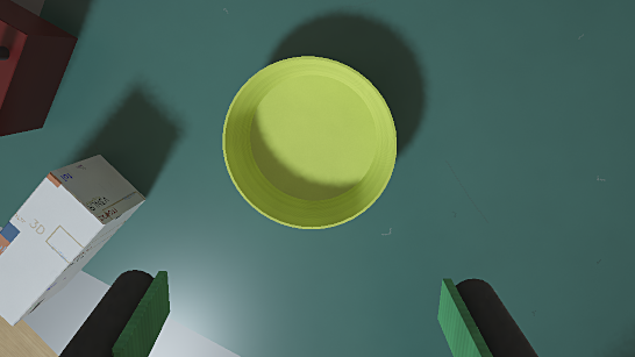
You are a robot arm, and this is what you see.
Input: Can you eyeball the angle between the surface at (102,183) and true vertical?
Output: 0°
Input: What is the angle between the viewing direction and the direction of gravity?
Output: 16°
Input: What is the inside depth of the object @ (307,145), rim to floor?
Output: 0.022 m
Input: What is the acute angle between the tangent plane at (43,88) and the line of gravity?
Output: 0°
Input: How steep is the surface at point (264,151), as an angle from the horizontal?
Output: 0°
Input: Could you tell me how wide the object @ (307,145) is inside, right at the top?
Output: 0.097 m
